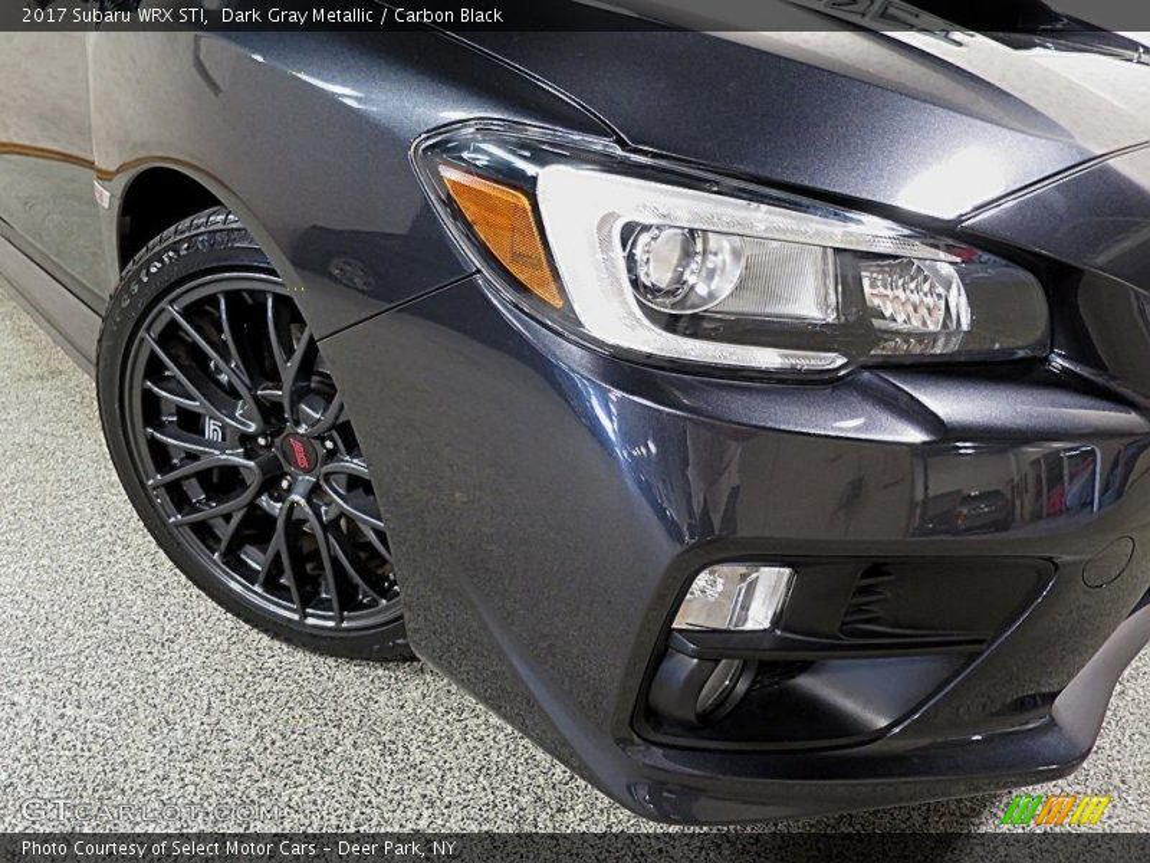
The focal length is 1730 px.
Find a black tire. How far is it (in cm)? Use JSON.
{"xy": [230, 449], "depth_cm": 222.7}
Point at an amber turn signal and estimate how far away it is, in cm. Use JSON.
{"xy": [505, 229], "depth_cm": 170.1}
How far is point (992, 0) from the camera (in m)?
2.207
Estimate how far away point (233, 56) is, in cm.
192.5
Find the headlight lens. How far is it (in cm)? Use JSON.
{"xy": [716, 262], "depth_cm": 167.2}
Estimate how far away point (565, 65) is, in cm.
175.5
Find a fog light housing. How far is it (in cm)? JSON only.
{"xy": [735, 597], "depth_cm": 173.6}
